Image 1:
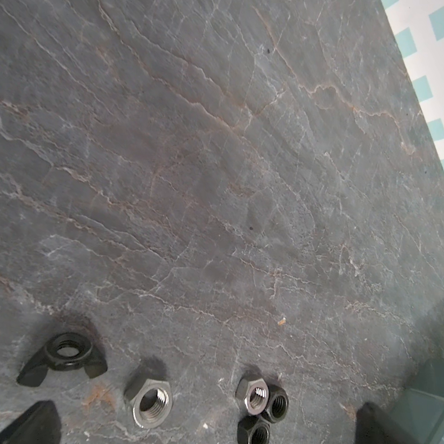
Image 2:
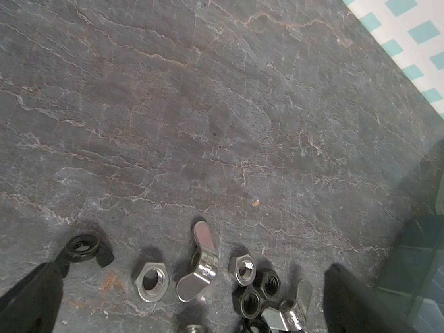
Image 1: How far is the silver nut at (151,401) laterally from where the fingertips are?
left 2.9 centimetres
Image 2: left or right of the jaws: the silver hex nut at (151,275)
left
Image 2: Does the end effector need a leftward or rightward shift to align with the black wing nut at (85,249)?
left
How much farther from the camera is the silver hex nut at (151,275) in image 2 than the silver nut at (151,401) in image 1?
2.6 centimetres
